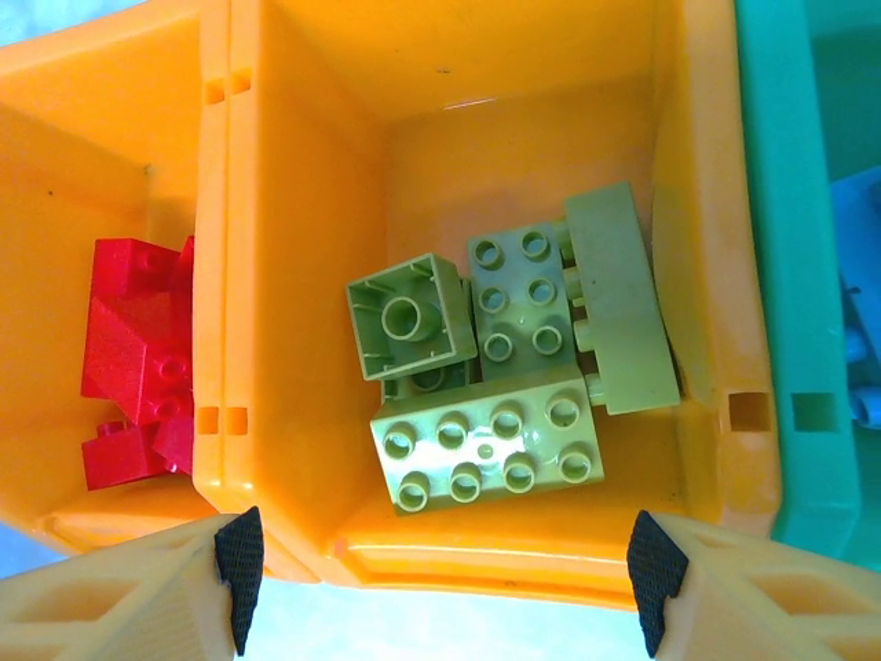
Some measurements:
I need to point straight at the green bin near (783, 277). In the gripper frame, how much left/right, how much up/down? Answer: right by 6.1cm / up by 4.0cm
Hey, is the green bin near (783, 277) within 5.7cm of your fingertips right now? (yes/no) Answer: no
